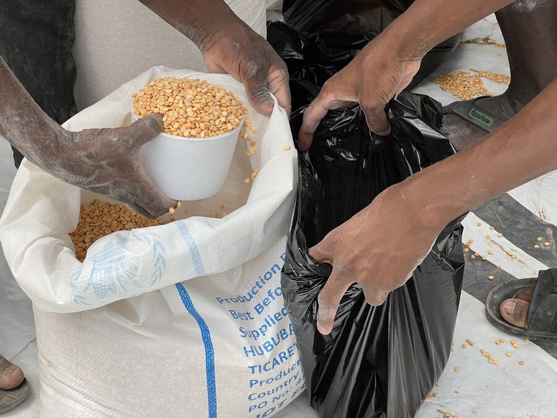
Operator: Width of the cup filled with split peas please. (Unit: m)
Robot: 0.146
